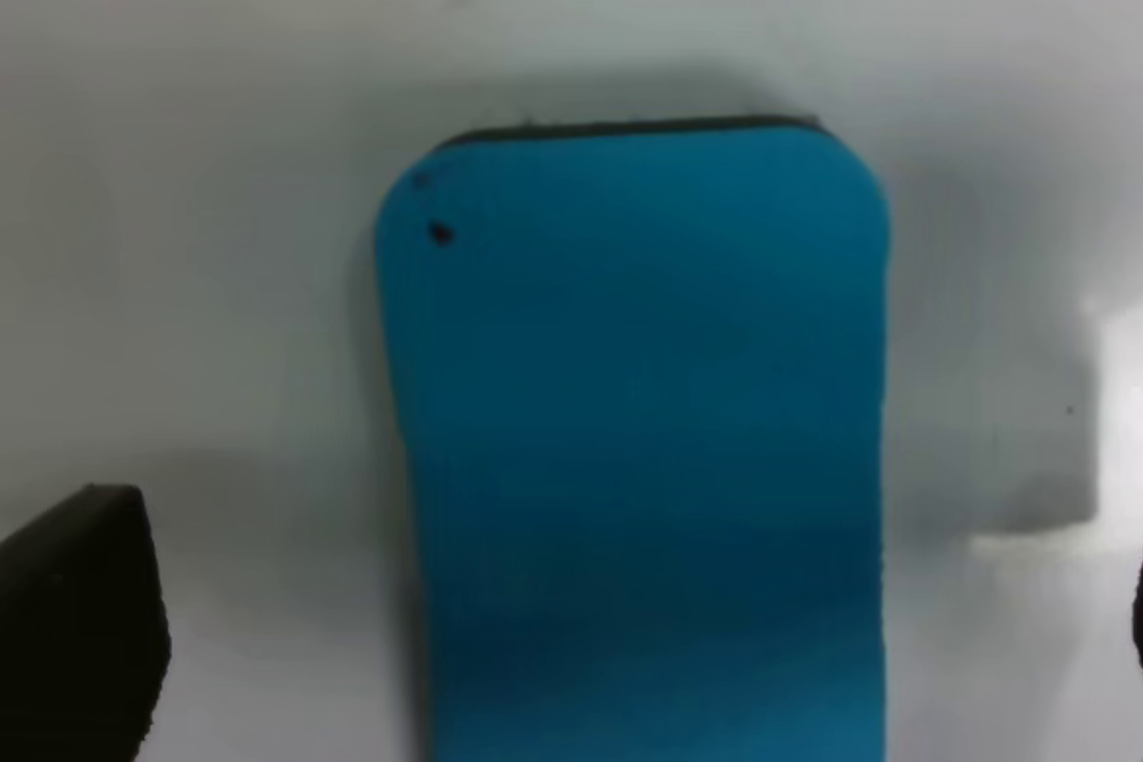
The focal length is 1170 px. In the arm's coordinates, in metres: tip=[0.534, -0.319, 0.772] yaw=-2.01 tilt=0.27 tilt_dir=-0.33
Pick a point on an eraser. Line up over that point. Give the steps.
Eraser: at (637, 448)
Going straight down, the gripper lands at: (665, 559)
Gap right in the picture ≈ -0.003 m
Gap up in the picture ≈ 0.013 m
Picture right, in the arm's axes = (cos(yaw), sin(yaw)) = (cos(-2.01), sin(-2.01)) = (-0.425, -0.905)
Picture up, in the arm's axes = (-sin(yaw), cos(yaw)) = (0.905, -0.425)
Move = gap right * picture right + gap up * picture up = -0.003 * (-0.425, -0.905) + 0.013 * (0.905, -0.425) = (0.013, -0.003) m
Goal = tip + move = (0.534, -0.319) + (0.013, -0.003) = (0.547, -0.322) m
Length of the move = sqrt(0.013^2 + (-0.003)^2) = 0.013 m
Lined up already (within 0.02 m)? 0.013 < 0.02, so yes
